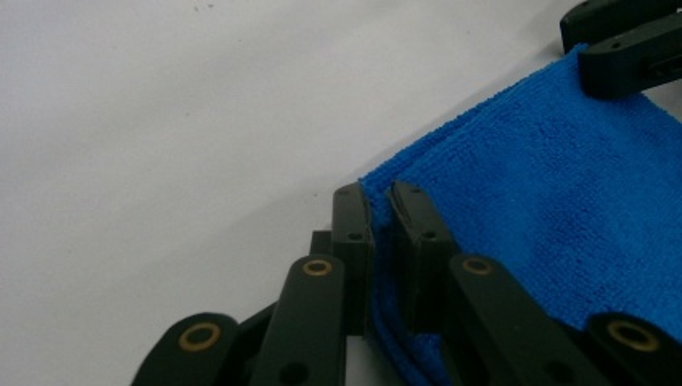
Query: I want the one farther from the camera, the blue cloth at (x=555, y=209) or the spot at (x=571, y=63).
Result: The spot at (x=571, y=63).
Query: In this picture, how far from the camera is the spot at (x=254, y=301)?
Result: 10.3 cm.
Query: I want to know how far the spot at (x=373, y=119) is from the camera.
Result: 13.5 cm.
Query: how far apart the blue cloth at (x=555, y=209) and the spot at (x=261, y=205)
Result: 9.4 cm.
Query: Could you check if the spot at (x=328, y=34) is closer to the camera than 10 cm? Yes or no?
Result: No.
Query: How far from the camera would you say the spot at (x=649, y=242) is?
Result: 10.9 cm.
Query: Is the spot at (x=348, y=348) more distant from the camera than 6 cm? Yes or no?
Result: Yes.
